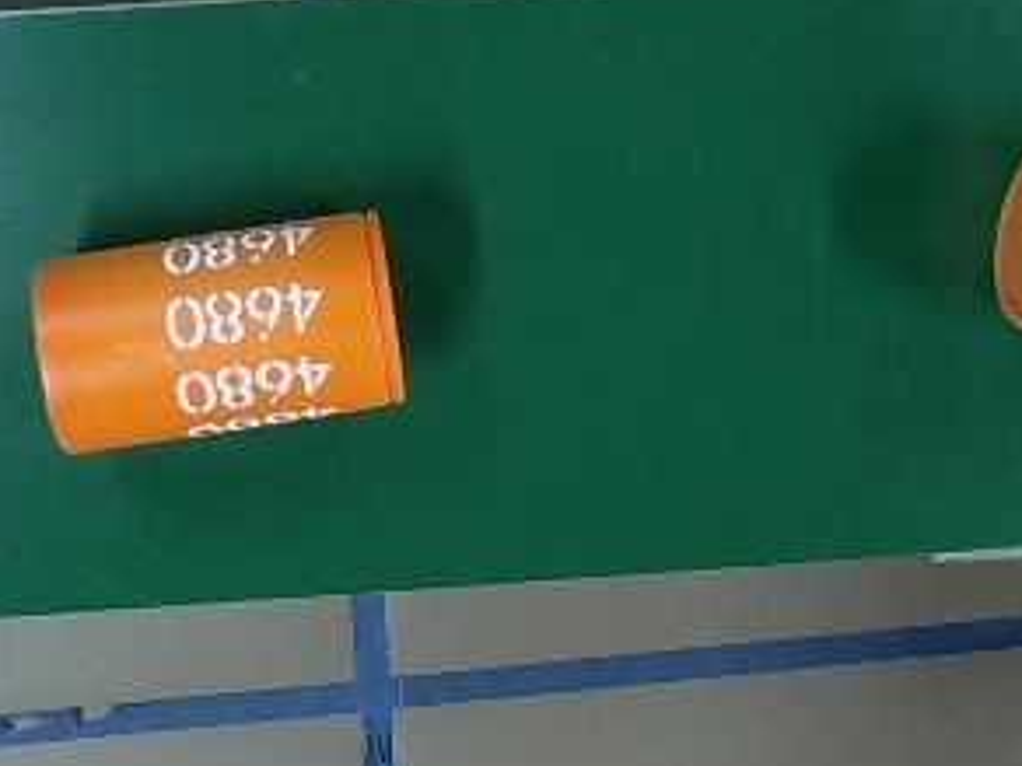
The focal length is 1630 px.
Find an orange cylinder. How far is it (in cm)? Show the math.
Pixel: (243, 330)
Edge pixels: (40, 359), (390, 308)
Span in the image = sqrt((390 - 40)**2 + (359 - 308)**2) = 354 px
Real span ~ 7.9 cm
Distance = focal length * real span / span in the image = 1630 * 7.9 / 354 = 36.4 cm
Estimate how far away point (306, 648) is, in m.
0.49
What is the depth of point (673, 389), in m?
0.41
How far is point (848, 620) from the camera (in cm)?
49.5
